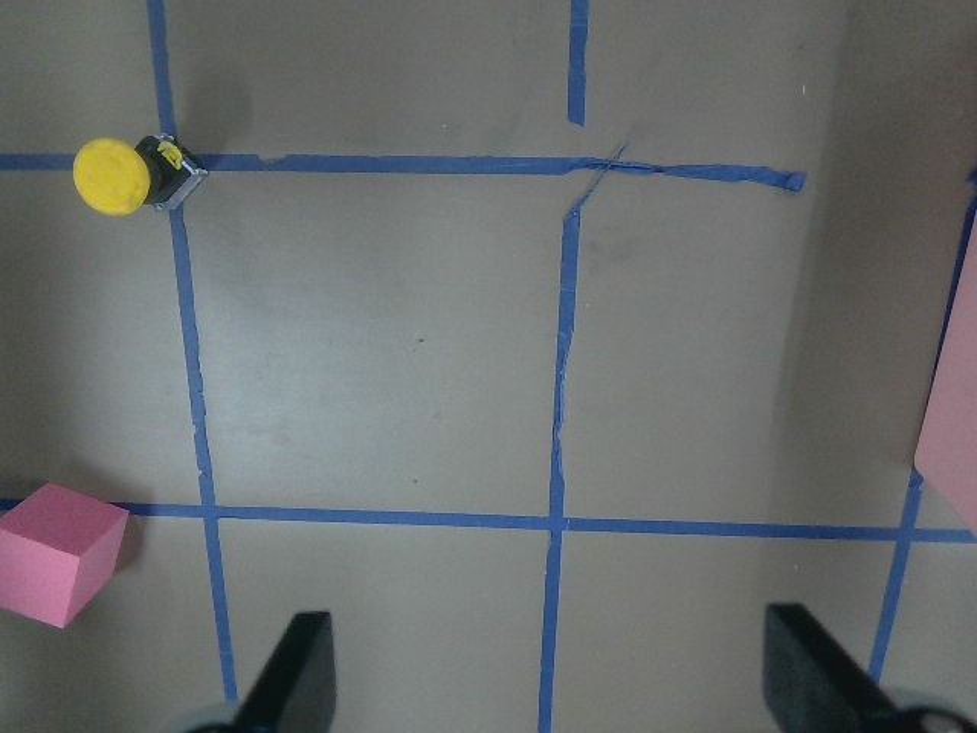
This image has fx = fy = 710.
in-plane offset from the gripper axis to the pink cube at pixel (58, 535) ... left by 11.7 inches; down by 3.2 inches
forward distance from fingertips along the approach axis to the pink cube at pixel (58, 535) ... 11.4 inches
